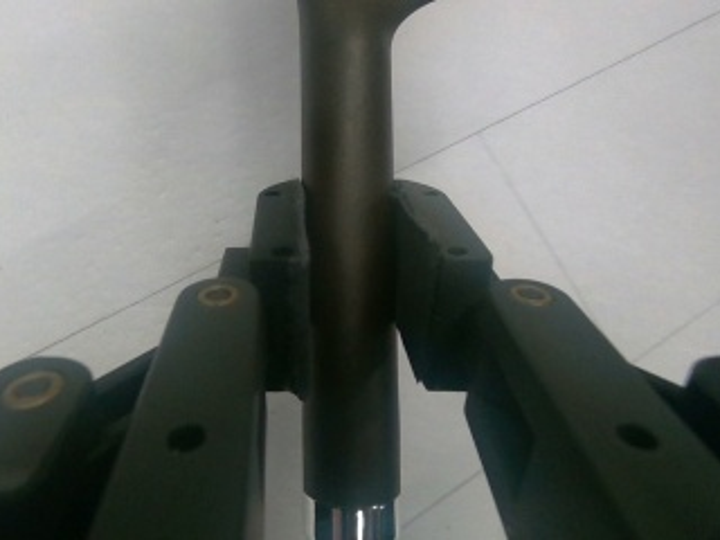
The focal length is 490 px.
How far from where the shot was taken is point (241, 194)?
5.95 inches

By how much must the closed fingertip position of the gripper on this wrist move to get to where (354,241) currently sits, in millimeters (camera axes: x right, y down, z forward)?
(4, -1, -7)

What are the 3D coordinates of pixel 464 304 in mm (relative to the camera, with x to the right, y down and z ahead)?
(18, 6, 85)

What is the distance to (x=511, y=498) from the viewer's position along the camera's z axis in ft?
0.235

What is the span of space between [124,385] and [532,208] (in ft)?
0.476

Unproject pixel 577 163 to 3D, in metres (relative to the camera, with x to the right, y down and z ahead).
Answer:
(0.077, -0.038, 0.182)

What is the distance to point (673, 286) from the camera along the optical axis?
18.0 cm

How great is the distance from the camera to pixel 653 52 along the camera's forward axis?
20.1 centimetres

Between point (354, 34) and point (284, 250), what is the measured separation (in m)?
0.047

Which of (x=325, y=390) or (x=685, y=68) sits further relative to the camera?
(x=685, y=68)

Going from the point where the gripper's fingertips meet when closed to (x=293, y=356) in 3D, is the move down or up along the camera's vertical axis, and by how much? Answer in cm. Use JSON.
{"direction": "down", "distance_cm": 2.0}

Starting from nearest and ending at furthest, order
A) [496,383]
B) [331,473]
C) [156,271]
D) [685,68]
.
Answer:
[496,383]
[331,473]
[156,271]
[685,68]

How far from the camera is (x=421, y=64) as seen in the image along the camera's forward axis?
17.6 centimetres

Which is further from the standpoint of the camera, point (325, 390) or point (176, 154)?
point (176, 154)

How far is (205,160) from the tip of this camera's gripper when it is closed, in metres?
0.068

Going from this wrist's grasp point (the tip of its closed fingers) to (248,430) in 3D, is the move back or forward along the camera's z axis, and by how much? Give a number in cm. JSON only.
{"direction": "back", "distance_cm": 5.4}

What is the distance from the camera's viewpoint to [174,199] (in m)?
0.146

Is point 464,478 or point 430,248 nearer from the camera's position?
point 430,248

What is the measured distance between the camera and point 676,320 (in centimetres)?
17.8

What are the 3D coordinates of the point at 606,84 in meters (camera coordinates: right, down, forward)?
(0.092, -0.070, 0.192)

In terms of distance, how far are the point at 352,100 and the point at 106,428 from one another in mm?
74

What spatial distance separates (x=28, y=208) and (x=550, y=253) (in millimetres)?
166

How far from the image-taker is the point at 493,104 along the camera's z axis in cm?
17.9

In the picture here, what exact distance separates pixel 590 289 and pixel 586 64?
8.7cm

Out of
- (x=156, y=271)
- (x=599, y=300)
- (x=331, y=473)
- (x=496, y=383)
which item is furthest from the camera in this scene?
(x=599, y=300)

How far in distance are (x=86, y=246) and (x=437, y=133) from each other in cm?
11.9

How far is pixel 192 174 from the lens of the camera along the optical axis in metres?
0.149
